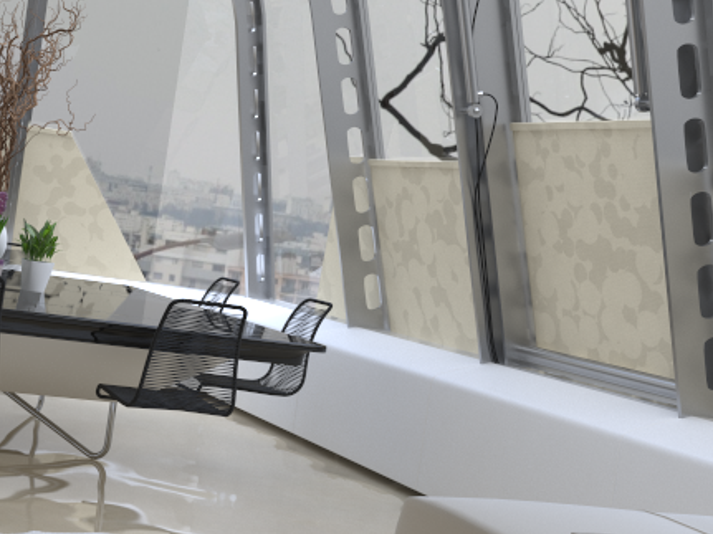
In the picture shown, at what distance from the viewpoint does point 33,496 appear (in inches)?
235

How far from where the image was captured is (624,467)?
19.6 feet

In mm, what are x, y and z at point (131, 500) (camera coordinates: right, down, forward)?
(-962, 1000, 6239)

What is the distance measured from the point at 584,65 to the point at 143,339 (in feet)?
7.79

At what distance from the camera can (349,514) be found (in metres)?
6.74

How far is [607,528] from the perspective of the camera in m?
2.30

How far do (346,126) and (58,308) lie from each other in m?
2.92

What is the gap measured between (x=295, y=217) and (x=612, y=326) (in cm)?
367

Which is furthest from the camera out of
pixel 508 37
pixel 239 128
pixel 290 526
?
pixel 239 128

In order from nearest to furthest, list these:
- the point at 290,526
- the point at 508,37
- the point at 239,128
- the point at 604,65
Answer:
1. the point at 290,526
2. the point at 604,65
3. the point at 508,37
4. the point at 239,128

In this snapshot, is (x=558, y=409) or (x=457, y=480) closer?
(x=558, y=409)

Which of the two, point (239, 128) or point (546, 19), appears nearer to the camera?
point (546, 19)

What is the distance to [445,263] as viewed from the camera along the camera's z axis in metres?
8.17

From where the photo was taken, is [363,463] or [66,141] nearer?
[363,463]

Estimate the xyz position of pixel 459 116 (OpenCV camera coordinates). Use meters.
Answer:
(0.50, -0.74, 7.32)

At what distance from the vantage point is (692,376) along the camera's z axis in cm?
611

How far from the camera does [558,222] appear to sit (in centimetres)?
711

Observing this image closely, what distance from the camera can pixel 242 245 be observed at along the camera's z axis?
10.6 meters

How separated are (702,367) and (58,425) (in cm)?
355

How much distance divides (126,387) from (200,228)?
431cm

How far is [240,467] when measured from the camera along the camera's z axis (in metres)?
7.57

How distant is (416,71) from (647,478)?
316 cm

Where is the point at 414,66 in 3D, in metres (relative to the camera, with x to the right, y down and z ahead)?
(0.32, -1.12, 8.25)
